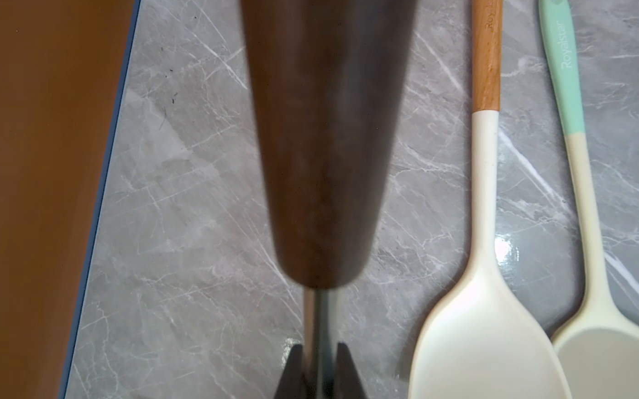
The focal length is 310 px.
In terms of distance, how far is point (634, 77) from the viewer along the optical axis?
21.5 centimetres

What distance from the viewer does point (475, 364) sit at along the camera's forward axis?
0.678ft

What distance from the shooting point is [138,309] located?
0.271 metres

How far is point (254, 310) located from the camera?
251mm

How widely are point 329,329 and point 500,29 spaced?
25.2 cm

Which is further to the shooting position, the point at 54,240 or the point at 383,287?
the point at 54,240

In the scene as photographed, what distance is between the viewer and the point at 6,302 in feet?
0.880

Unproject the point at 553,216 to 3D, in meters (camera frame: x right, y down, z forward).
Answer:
(0.167, 0.011, 0.217)

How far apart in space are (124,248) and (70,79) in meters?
0.164

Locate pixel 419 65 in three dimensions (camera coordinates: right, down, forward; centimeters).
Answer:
(8.2, -10.3, 24.7)

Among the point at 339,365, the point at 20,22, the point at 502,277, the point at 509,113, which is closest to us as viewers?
the point at 339,365

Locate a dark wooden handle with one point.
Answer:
[320,108]

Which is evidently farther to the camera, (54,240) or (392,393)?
(54,240)

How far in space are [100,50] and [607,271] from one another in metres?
0.480

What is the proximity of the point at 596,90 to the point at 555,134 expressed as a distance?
0.042m

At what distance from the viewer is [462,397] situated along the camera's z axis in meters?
0.202

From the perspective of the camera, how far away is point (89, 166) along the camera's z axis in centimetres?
32.1

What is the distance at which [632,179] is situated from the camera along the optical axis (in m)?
0.209
